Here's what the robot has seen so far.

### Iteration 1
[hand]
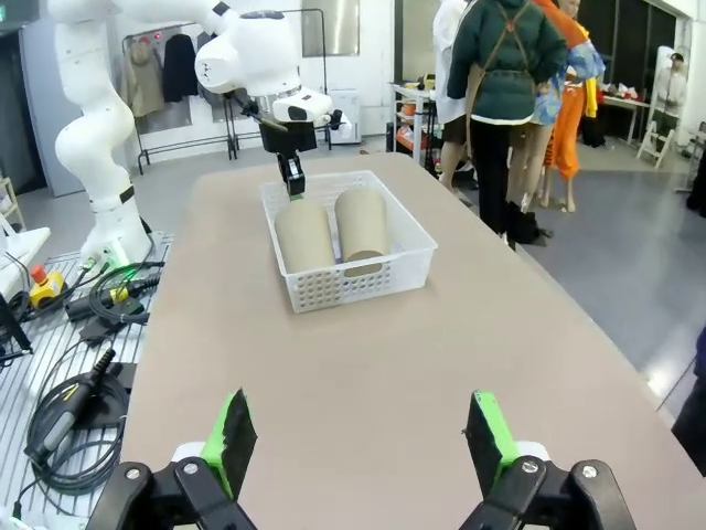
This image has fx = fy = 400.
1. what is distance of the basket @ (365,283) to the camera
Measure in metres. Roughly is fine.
Depth: 0.5 metres.
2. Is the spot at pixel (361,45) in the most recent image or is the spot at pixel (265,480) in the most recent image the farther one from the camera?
My answer is the spot at pixel (361,45) in the most recent image.
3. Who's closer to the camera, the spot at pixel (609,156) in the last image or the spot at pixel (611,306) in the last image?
The spot at pixel (611,306) in the last image is the nearer one.

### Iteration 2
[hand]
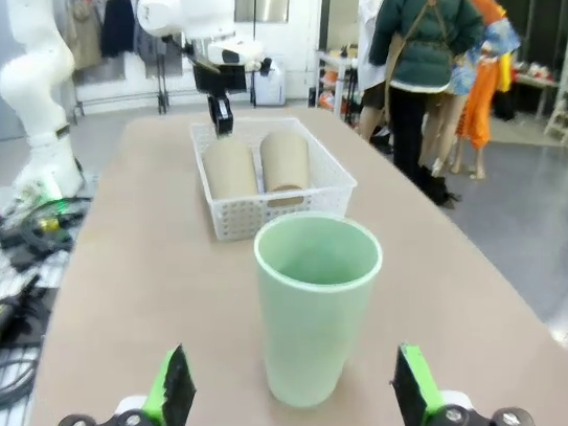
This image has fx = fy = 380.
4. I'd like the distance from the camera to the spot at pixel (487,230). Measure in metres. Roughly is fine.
Somewhere near 2.2 metres.
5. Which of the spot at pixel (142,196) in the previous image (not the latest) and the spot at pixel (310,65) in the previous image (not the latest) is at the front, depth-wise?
The closer one is the spot at pixel (142,196) in the previous image (not the latest).
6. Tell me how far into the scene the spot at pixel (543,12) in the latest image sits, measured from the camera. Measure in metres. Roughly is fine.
The spot at pixel (543,12) in the latest image sits about 3.9 metres away.
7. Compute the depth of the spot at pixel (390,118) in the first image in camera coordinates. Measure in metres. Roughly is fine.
Maybe 3.6 metres.
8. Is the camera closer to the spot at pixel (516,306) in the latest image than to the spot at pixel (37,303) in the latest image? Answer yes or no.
yes
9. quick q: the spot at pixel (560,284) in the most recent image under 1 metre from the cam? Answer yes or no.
no
